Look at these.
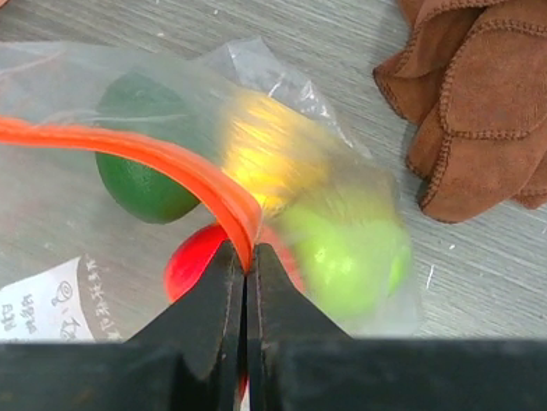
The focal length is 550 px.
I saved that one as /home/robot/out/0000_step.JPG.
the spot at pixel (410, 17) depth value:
0.375 metres.
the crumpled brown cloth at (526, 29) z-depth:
0.314 metres.
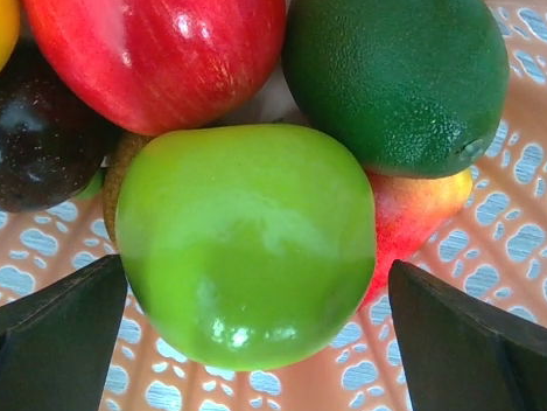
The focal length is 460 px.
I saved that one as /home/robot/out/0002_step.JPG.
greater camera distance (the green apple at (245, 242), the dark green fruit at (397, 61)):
The dark green fruit.
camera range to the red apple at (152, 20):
0.124 metres.
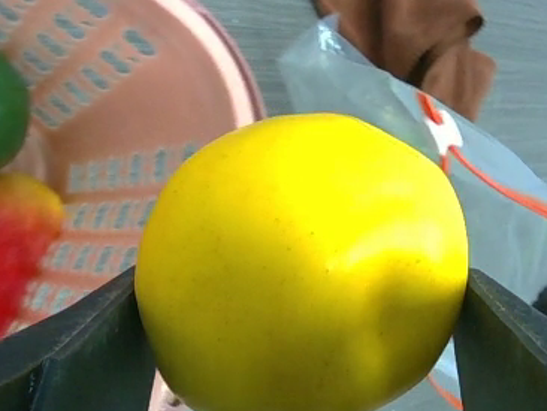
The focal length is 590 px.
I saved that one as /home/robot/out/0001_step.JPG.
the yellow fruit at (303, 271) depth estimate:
0.108 metres.
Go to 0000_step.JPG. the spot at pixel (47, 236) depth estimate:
0.378 metres.
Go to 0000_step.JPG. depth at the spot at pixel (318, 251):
0.307 metres.
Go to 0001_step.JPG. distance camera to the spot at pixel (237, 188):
0.113 metres.
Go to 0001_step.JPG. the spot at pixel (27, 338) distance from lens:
0.096 metres.
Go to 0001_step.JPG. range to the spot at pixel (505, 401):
0.099 metres.
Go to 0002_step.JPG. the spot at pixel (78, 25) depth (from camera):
0.124 metres.
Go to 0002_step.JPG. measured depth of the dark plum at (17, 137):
0.149 metres.
